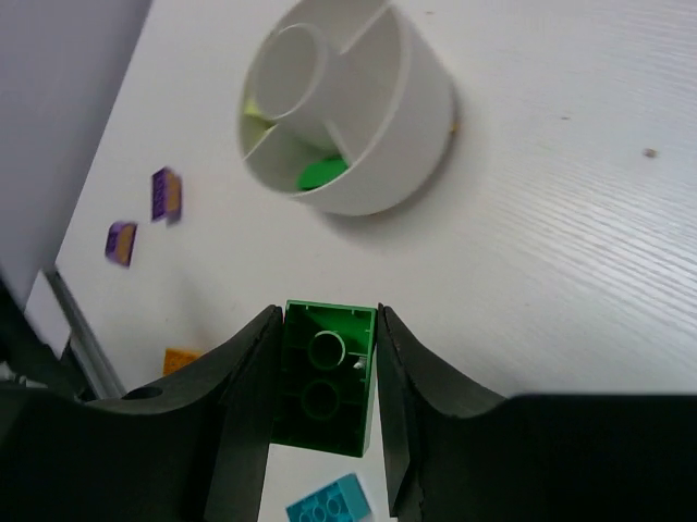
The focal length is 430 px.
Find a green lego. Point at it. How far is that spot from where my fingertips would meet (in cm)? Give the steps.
Where the fingertips would meet: pixel (330, 314), depth ≈ 14.9 cm
Green lego: pixel (325, 386), depth ≈ 14.0 cm
Forward = object depth − fingertip depth = 14.0 − 14.9 = -0.9 cm
Right of the fingertips ≈ -0.2 cm
Down from the fingertips ≈ 2.3 cm
Straight-line distance = √(forward² + right² + down²) = √((-0.9)² + (-0.2)² + 2.3²) = 2.5 cm
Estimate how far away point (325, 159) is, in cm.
32.7
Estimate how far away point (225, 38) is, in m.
0.517
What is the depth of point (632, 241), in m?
0.249
